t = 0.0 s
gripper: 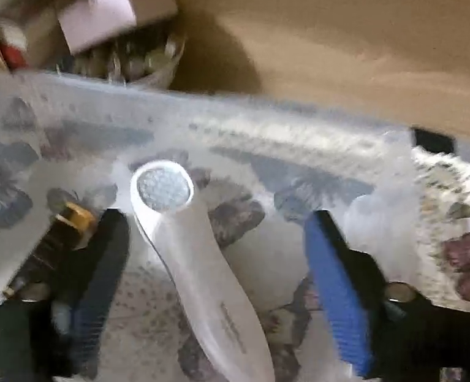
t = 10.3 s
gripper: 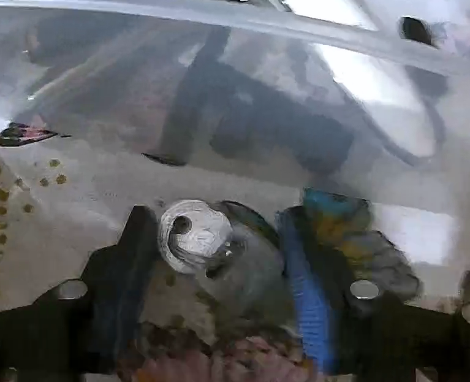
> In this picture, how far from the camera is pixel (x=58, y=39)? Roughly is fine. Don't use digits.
eight centimetres
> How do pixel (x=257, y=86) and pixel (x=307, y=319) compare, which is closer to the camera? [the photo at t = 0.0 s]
pixel (x=307, y=319)
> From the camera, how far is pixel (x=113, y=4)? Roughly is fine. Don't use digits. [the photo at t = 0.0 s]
twenty-four centimetres
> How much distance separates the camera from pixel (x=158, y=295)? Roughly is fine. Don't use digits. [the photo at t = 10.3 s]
twelve centimetres
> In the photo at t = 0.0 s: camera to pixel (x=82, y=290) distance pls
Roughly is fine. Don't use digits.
eight centimetres
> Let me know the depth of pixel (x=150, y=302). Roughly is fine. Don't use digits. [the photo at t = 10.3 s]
twelve centimetres
